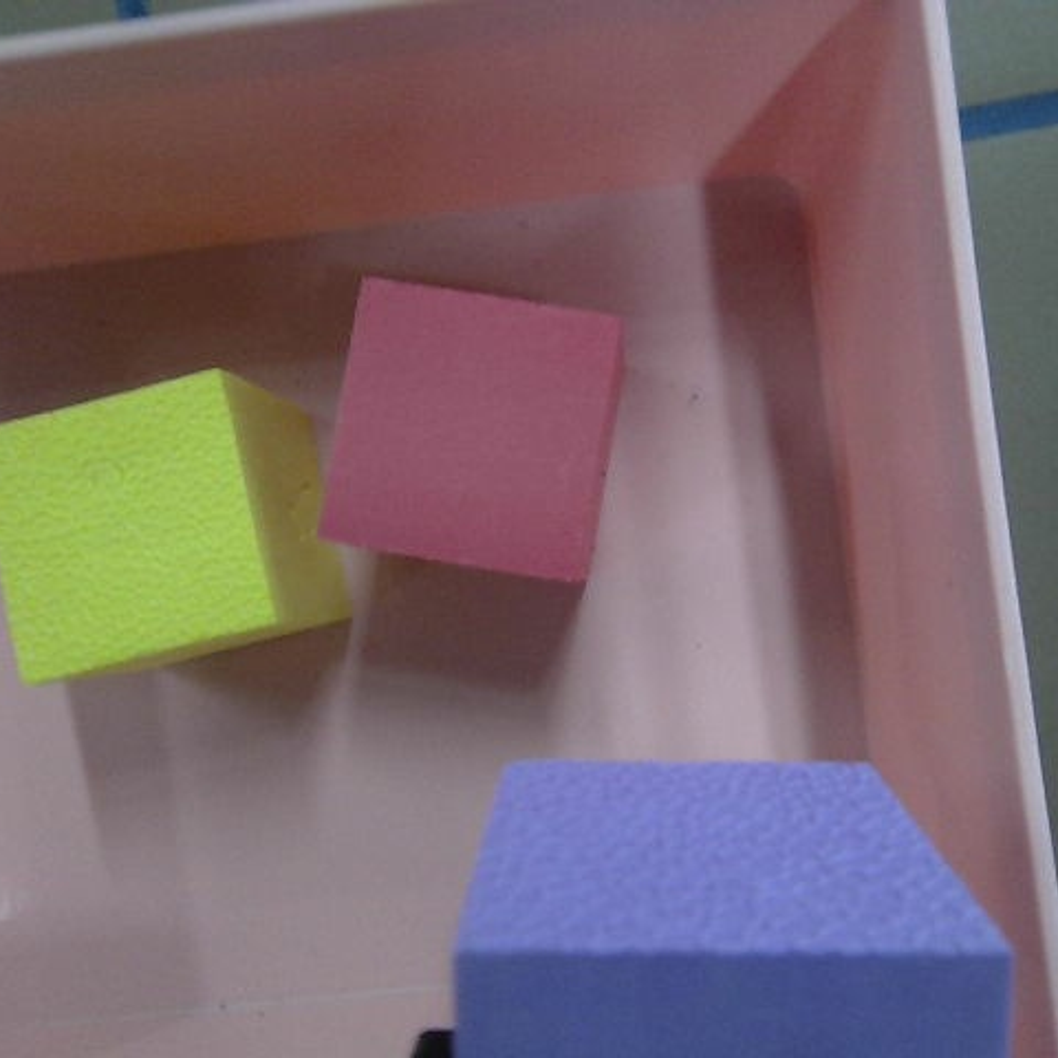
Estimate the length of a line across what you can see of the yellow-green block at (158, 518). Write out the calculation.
True size ≈ 6.2 cm
Edges: (130, 390), (188, 655)
Size in the image = √((188 − 130)² + (655 − 390)²) = 271 px
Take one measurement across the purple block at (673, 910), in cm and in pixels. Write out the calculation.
True size ≈ 4.5 cm
Edges: (466, 910), (979, 910)
Size in the image = 979 − 466 = 513 px
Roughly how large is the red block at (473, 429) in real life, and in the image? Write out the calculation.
True size ≈ 6.2 cm
Edges: (340, 407), (606, 451)
Size in the image = √((606 − 340)² + (451 − 407)²) = 270 px
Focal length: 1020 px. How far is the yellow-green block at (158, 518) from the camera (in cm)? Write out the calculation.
Distance = focal length × true size ÷ size in the image = 1020 × 6.2 ÷ 271 = 23.3 cm
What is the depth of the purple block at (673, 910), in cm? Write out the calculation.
Distance = focal length × true size ÷ size in the image = 1020 × 4.5 ÷ 513 = 8.9 cm
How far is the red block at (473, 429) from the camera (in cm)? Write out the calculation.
Distance = focal length × true size ÷ size in the image = 1020 × 6.2 ÷ 270 = 23.4 cm
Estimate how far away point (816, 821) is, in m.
0.106
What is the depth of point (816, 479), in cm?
29.1
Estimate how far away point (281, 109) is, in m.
0.232
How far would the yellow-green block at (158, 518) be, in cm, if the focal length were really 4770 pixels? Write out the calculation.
Distance = focal length × true size ÷ size in the image = 4770 × 6.2 ÷ 271 = 109.1 cm
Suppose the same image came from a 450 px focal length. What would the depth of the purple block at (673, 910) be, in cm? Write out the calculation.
Distance = focal length × true size ÷ size in the image = 450 × 4.5 ÷ 513 = 3.9 cm
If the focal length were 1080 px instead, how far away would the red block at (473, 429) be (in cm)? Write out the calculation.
Distance = focal length × true size ÷ size in the image = 1080 × 6.2 ÷ 270 = 24.8 cm
